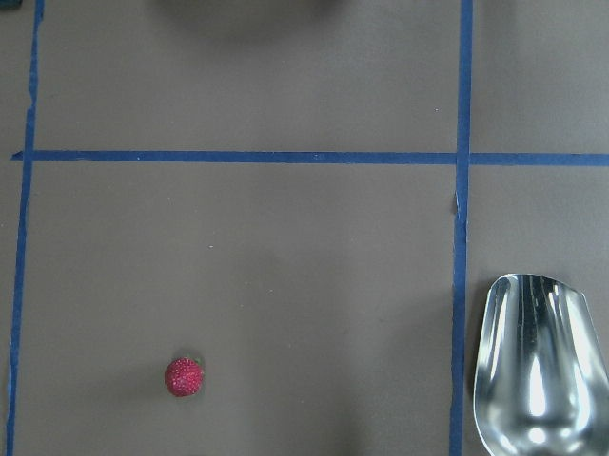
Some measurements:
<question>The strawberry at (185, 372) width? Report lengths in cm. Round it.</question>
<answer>It's about 3 centimeters across.</answer>
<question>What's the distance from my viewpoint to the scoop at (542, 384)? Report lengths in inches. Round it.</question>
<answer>Maybe 13 inches.</answer>
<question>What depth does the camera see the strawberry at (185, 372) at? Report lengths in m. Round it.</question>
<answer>Close to 0.37 meters.</answer>
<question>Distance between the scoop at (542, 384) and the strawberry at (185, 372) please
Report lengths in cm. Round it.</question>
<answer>Best guess: 28 centimeters.</answer>
